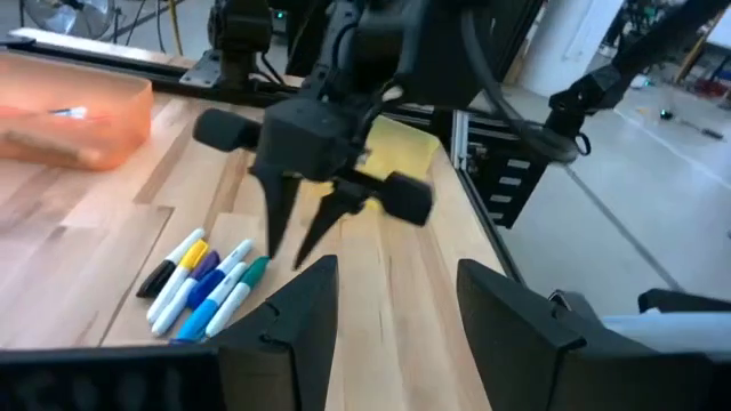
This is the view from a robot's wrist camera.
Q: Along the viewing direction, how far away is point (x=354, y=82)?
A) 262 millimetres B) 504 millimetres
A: A
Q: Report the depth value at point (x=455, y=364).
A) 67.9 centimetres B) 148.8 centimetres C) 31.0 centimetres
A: C
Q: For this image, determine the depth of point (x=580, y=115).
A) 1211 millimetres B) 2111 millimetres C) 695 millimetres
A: C
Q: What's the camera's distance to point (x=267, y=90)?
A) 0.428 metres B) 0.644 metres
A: B
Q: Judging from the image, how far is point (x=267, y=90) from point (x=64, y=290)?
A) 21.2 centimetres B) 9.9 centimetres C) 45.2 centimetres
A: C
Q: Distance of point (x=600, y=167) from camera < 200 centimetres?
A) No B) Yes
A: A
